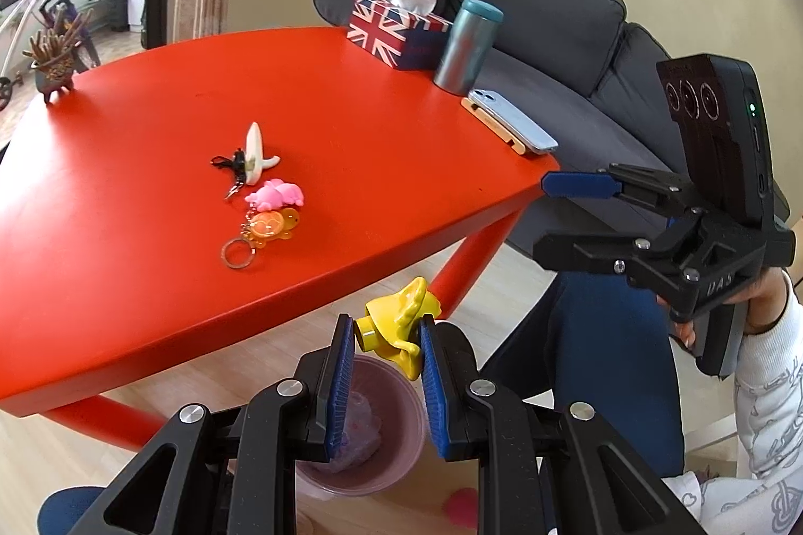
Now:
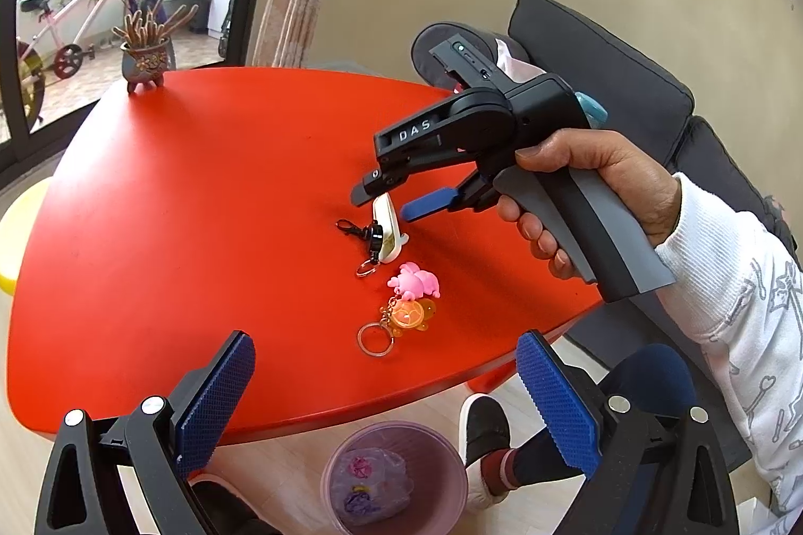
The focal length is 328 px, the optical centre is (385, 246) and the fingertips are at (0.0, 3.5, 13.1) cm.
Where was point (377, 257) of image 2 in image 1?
[243, 181]
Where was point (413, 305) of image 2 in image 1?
[271, 215]
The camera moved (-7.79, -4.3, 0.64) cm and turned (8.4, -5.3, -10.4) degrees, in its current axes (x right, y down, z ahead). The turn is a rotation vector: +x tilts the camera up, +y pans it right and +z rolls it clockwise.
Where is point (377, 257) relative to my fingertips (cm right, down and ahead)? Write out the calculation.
Same point in image 1: (243, 181)
Lens distortion: too large to triangulate
Estimated depth ≈ 25.5 cm
Right of the camera = (x − centre x) × depth ÷ focal length = (377 − 385) × 25.5 ÷ 328 = -0.6 cm
Down from the camera = (y − centre y) × depth ÷ focal length = (257 − 246) × 25.5 ÷ 328 = 0.9 cm
Offset = (right, down, depth) − fingertips = (-0.6, 0.9, 25.5) − (0.0, 3.5, 13.1) = (-0.6, -2.6, 12.4) cm
Between the fingers? no
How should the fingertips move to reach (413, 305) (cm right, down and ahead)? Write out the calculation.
Same point in image 1: (271, 215)
Lens distortion: small
Without the rotation = (271, 215) rotated by (-8.4, 5.3, 10.4) degrees = (307, 246)
Disparity in x = 307 − 413 = -106 px
Pixels from centre = 307 − 385 = -78 px
Depth = (focal length × move right − pixels from centre × move ahead) ÷ disparity = (328 × (-7.79) − (-78) × 0.64) ÷ (-106) = (-2555.12 − (-49.92)) ÷ (-106) = -2505.2 ÷ (-106) = 23.6 cm
Right of the camera = (x − centre x) × depth ÷ focal length = (413 − 385) × 23.6 ÷ 328 = 2.0 cm
Down from the camera = (y − centre y) × depth ÷ focal length = (305 − 246) × 23.6 ÷ 328 = 4.2 cm
Offset = (right, down, depth) − fingertips = (2.0, 4.2, 23.6) − (0.0, 3.5, 13.1) = (2.0, 0.7, 10.5) cm
Between the fingers? no
